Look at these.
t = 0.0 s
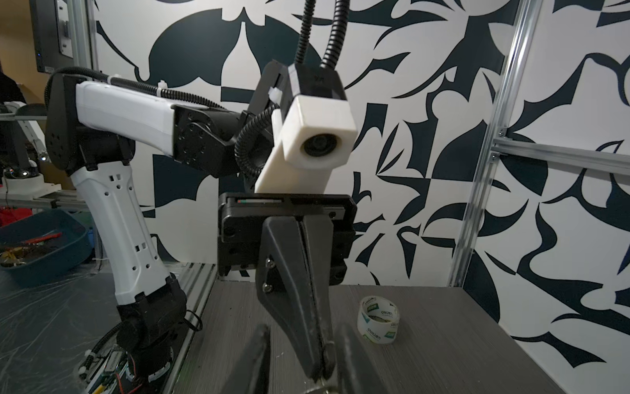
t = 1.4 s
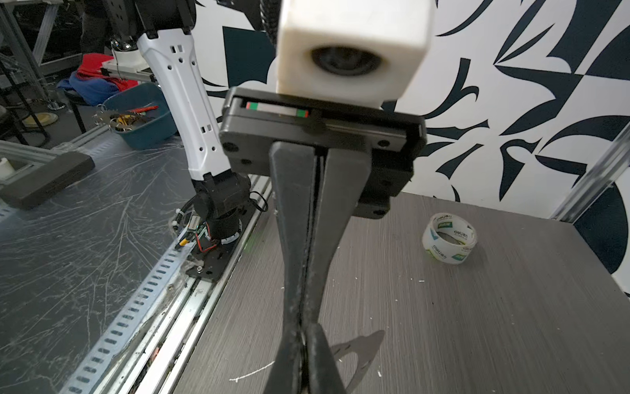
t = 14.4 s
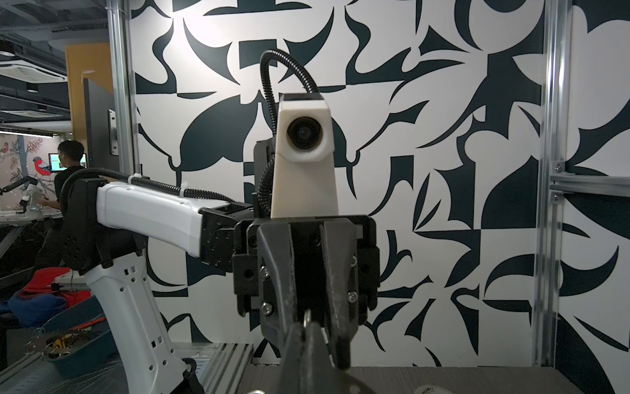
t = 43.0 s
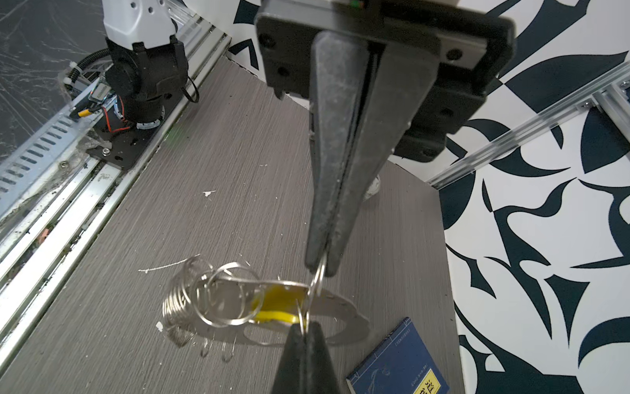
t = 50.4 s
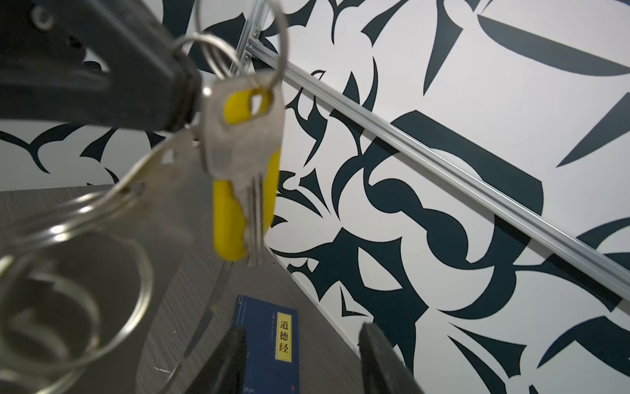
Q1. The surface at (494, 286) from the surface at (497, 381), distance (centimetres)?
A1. Just about 15.9 cm.

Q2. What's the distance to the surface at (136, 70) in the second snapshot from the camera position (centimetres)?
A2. I'd estimate 104.1 cm.

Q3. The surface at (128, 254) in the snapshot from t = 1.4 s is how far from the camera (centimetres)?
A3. Looks like 46.2 cm.

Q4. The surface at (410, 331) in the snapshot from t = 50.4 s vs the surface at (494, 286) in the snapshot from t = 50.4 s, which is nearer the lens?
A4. The surface at (494, 286) in the snapshot from t = 50.4 s, I think.

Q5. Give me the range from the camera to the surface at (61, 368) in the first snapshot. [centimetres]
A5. I'd say 42.5 cm.

